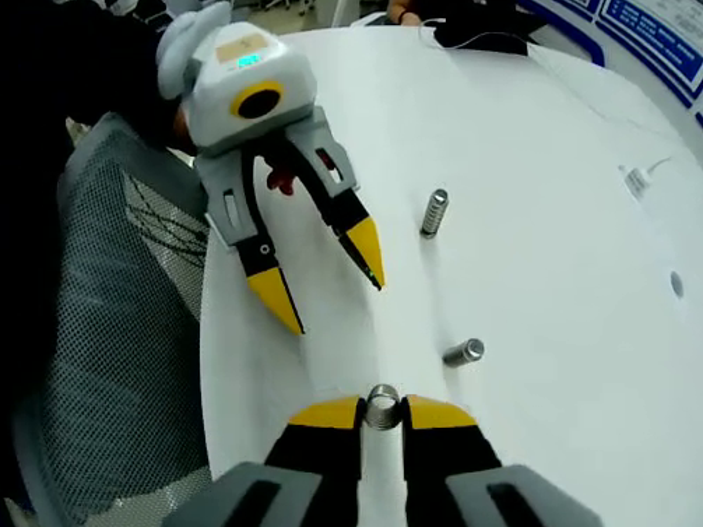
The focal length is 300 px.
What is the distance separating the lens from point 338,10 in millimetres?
1315

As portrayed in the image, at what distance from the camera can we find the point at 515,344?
21.9 cm

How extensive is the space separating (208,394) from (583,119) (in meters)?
0.670

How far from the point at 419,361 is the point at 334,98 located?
0.354 meters

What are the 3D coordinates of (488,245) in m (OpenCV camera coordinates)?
(0.131, -0.017, 0.261)

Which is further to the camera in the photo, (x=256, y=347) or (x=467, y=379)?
(x=256, y=347)

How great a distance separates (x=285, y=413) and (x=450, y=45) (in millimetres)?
658

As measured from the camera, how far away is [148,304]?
0.238 m

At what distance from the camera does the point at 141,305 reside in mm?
226

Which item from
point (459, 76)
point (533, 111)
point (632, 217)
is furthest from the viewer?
point (459, 76)

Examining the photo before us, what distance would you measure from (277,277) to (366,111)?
28.2 centimetres

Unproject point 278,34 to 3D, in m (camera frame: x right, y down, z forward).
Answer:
(-0.761, -2.148, 2.111)

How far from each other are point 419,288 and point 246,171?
6.53 inches

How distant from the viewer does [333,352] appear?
0.745 feet

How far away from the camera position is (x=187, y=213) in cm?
29.7

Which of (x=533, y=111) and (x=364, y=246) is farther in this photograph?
(x=533, y=111)

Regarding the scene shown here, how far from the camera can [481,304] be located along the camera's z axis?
0.237m

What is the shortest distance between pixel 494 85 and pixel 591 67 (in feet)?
1.764

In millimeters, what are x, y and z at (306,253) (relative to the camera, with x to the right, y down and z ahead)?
(-41, -9, 266)

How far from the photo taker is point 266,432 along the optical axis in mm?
200

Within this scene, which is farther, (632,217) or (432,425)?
(632,217)

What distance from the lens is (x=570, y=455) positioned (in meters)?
0.167

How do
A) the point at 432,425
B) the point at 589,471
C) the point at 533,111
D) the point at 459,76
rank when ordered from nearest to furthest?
the point at 432,425
the point at 589,471
the point at 533,111
the point at 459,76
